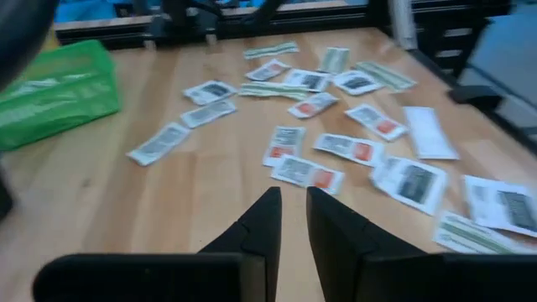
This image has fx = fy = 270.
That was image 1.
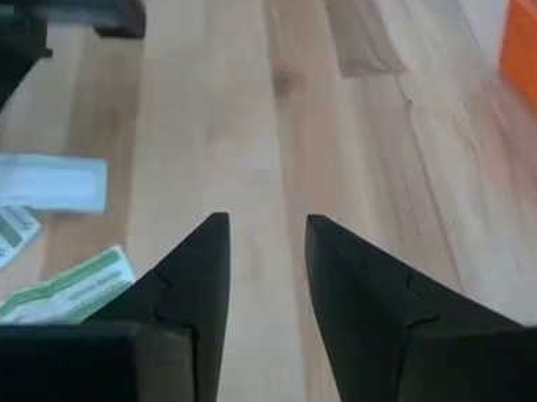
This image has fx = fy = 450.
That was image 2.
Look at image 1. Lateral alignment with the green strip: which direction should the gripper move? Right.
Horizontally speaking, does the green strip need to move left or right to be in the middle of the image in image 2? Right.
